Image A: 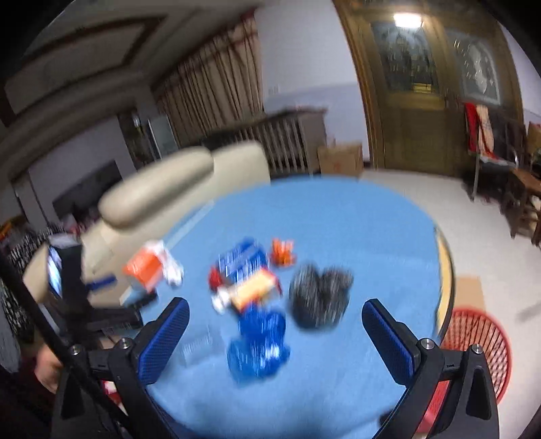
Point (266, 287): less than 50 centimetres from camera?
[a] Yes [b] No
a
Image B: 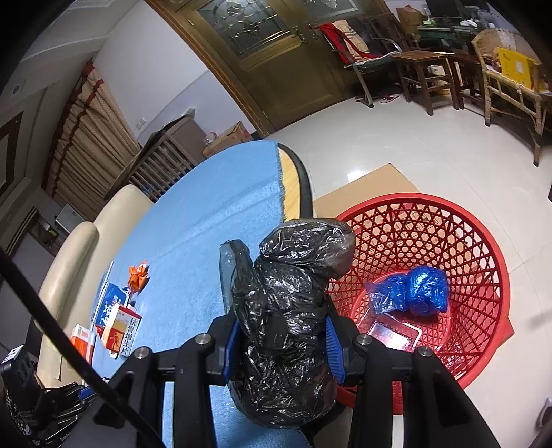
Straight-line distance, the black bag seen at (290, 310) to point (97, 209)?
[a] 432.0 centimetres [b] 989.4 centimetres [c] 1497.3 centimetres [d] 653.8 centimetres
a
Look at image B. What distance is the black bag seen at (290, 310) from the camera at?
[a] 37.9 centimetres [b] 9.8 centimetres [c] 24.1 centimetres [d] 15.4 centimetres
b
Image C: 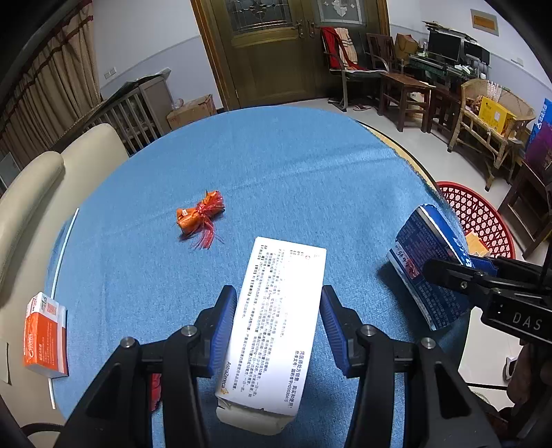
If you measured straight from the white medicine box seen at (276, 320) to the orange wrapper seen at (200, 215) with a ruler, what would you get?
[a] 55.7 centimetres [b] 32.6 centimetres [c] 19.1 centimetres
c
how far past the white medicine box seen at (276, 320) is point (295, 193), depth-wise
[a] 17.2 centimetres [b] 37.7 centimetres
a
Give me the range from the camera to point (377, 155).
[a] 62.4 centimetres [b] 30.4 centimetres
b
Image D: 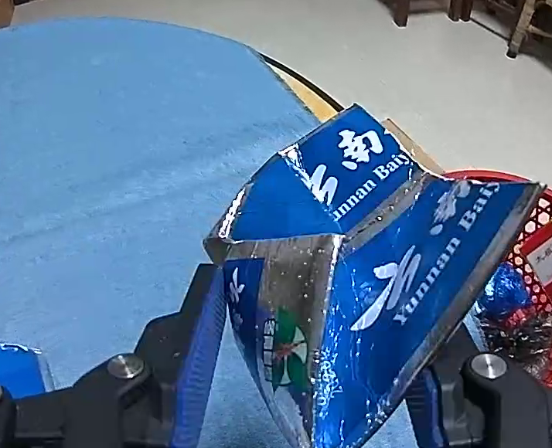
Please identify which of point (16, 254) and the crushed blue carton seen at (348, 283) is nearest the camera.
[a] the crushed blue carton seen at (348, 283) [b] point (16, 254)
a
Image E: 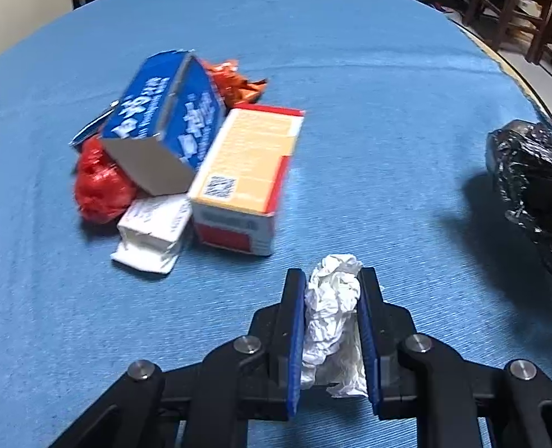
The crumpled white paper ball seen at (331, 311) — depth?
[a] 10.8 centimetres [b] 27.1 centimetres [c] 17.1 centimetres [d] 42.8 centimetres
a
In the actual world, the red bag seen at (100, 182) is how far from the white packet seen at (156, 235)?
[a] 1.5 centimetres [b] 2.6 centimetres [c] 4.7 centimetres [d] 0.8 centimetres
c
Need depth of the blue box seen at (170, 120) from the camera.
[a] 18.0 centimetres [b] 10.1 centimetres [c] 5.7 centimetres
a
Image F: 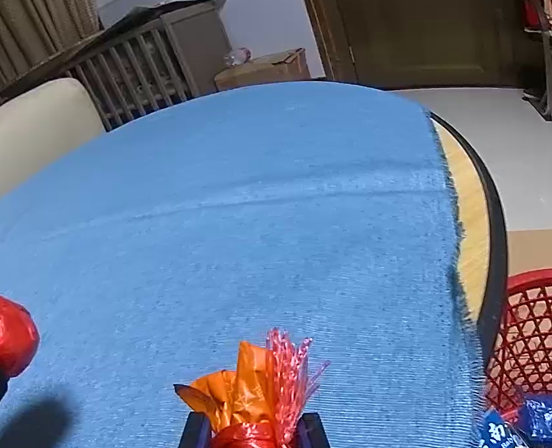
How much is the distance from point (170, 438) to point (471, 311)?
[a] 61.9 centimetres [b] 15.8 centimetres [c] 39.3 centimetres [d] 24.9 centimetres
b
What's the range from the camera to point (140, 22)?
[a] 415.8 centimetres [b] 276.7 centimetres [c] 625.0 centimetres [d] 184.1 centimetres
d
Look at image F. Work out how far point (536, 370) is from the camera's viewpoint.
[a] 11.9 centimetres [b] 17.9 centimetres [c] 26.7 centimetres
c
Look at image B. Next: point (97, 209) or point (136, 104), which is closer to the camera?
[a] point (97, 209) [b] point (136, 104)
b
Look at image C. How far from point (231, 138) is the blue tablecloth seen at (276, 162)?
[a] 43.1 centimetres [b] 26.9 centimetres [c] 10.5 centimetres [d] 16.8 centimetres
d
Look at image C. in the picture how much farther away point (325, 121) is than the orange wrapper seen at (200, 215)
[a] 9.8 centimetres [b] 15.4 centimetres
b
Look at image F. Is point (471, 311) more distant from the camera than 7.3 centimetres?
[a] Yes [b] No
a
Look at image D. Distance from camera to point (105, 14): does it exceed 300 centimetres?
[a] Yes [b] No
b
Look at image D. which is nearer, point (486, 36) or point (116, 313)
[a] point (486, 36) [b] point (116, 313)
b
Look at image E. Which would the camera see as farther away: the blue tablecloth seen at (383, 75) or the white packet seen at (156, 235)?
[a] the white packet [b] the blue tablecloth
b
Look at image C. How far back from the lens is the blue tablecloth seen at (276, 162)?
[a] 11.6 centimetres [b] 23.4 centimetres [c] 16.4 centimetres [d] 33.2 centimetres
d
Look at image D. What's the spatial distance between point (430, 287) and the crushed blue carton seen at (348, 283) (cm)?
2.0 centimetres
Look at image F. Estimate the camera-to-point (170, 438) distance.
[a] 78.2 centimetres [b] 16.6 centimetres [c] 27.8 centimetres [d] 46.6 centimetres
b
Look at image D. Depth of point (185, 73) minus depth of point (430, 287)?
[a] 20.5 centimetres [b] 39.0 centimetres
b
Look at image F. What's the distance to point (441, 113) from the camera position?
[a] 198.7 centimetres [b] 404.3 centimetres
a
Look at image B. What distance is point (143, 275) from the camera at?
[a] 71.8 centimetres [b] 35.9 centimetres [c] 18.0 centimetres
b
